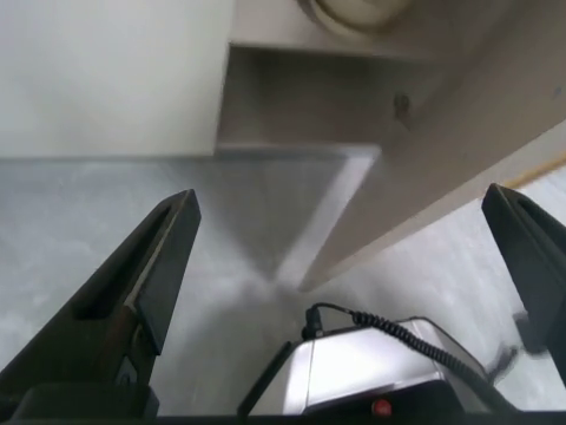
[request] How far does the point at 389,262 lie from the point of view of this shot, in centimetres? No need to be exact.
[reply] Around 88 centimetres
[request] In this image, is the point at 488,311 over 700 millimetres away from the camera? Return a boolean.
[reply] True
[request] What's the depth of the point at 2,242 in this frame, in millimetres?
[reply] Around 725 millimetres
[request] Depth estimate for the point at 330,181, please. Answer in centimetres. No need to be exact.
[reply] Around 93 centimetres
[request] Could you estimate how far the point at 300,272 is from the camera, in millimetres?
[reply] Around 834 millimetres
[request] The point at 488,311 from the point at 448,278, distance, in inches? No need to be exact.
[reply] Around 5 inches
